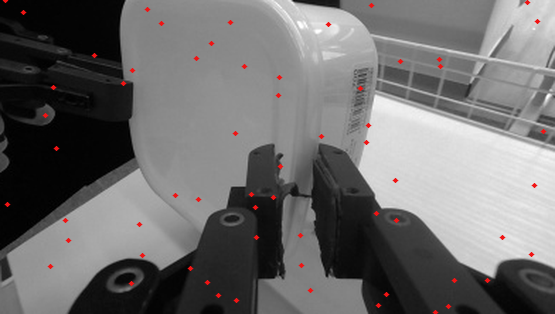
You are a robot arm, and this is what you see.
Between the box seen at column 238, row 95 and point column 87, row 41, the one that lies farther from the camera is point column 87, row 41.
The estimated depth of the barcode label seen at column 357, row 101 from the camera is 13 cm.
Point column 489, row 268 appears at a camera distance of 17 cm.
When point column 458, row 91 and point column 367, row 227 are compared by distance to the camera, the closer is point column 367, row 227.
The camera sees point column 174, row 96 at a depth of 17 cm.
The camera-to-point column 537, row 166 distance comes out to 21 cm.
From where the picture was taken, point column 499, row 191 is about 20 cm away.
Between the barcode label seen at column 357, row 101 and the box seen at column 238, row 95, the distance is 5 cm.
